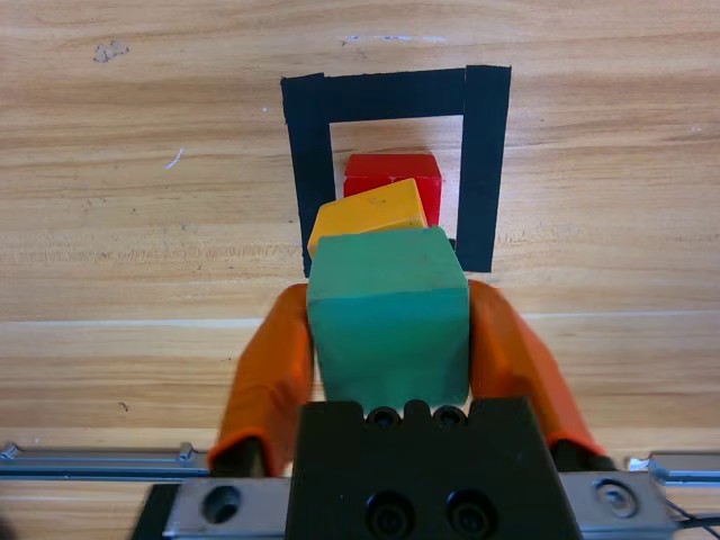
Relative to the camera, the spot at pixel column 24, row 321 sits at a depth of 10.7 in.
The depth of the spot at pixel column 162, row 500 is 2.9 in.
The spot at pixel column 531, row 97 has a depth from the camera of 7.8 in.
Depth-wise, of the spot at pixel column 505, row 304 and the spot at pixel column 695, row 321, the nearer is the spot at pixel column 505, row 304.
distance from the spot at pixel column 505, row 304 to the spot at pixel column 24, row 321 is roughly 11.5 in
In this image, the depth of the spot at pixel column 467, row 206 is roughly 8.8 in.
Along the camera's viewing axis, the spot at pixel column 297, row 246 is 9.4 in out.
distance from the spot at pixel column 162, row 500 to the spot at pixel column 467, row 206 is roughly 7.4 in
